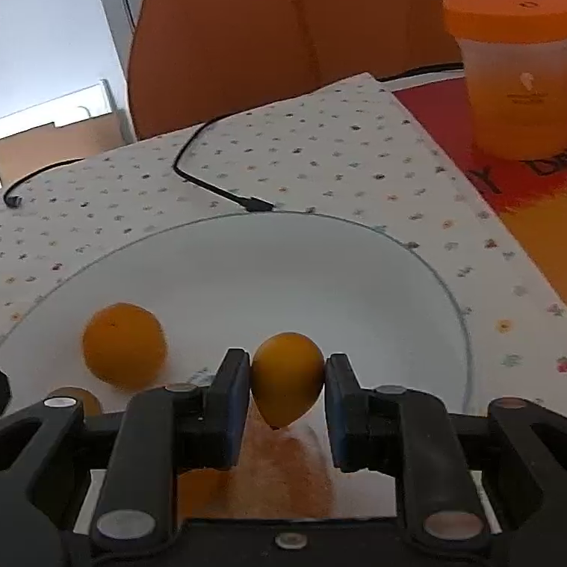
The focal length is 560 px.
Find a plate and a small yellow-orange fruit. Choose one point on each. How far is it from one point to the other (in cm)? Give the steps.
Plate: at (276, 269), depth ≈ 27.1 cm
Small yellow-orange fruit: at (287, 377), depth ≈ 13.0 cm
Difference across the image ≈ 1.8 cm
Depth difference = 27.1 − 13.0 = 14.1 cm
Distance = √(difference across the image² + depth difference²) = √(1.8² + 14.1²) = 14.2 cm
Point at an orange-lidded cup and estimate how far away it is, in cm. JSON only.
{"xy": [519, 67], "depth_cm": 32.0}
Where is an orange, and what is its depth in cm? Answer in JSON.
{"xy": [125, 341], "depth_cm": 23.0}
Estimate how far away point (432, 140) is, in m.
0.395
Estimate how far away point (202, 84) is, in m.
0.664
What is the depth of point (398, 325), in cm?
22.0
